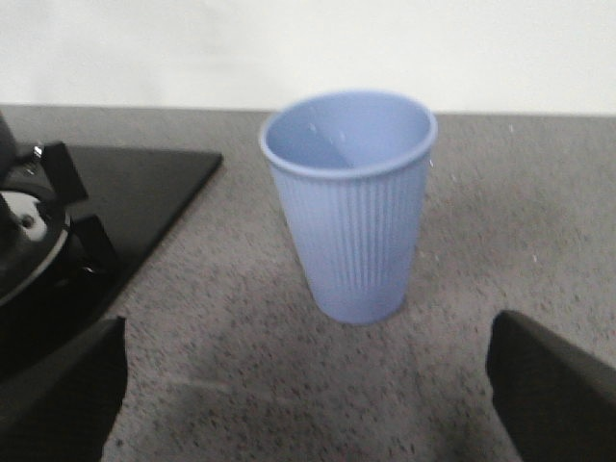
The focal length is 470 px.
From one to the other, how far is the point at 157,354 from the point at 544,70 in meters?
0.37

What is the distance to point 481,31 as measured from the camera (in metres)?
0.40

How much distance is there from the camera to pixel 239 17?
444mm

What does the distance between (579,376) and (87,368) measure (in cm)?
8.4

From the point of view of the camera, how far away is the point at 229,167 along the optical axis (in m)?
0.42

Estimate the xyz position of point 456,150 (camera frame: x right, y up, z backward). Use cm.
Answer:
(12.1, 5.9, -39.6)

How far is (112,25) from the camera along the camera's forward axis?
48.6 centimetres

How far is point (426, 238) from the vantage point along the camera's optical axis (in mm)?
314

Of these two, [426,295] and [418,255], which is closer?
[426,295]

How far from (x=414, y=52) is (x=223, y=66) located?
0.625ft

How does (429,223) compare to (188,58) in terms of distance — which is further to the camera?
(188,58)

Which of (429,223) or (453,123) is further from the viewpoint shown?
(453,123)

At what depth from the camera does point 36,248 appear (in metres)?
0.33

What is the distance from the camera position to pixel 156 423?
228 millimetres

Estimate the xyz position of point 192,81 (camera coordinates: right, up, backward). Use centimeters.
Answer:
(-12.6, 14.8, -50.2)

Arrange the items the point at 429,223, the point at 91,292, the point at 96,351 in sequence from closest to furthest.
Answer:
the point at 96,351 < the point at 91,292 < the point at 429,223

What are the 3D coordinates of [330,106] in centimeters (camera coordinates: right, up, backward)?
(1.0, 6.0, -24.8)

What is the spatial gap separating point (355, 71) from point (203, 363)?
12.07 inches

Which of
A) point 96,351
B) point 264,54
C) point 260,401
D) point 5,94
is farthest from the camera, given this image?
point 5,94

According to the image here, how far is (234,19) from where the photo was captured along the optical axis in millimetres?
447

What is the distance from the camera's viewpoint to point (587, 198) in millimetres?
330

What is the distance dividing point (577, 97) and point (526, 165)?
0.317ft

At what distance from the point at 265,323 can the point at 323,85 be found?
275 mm
